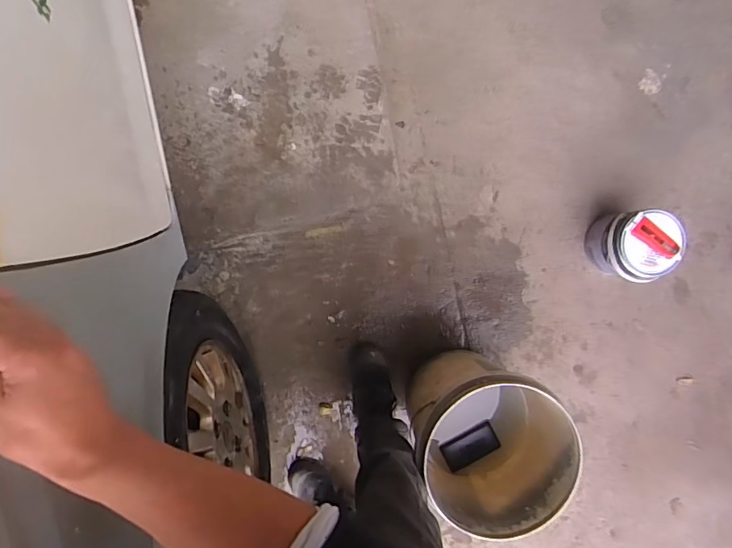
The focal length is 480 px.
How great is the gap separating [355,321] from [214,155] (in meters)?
0.53

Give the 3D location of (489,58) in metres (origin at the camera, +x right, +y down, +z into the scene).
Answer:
(0.306, -0.532, 1.184)

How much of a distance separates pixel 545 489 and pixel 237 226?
2.954ft

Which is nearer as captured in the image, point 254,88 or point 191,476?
point 191,476

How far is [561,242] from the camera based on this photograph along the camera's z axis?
3.969 ft

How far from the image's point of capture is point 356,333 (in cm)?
124.6

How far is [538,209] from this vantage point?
1271 mm

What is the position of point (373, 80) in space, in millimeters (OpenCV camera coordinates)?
(18, -461, 1144)

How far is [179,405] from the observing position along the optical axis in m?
0.75

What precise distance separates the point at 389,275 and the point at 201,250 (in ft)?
1.55

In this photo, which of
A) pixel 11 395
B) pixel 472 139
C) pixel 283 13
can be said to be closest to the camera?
pixel 11 395

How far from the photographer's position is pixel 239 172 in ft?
3.77

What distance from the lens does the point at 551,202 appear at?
1240mm

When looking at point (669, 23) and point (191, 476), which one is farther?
point (669, 23)

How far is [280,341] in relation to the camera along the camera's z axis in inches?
48.51

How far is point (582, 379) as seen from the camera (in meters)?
1.26

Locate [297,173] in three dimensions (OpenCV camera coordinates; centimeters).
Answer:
(-16.9, -24.5, 117.2)

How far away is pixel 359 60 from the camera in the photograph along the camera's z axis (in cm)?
113.0

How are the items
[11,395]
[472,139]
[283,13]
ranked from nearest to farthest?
1. [11,395]
2. [283,13]
3. [472,139]

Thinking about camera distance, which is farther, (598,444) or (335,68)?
(598,444)

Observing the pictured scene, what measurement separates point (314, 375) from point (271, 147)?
1.891 ft

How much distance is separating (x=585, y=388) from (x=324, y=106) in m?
0.98

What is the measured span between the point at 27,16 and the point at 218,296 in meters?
0.80
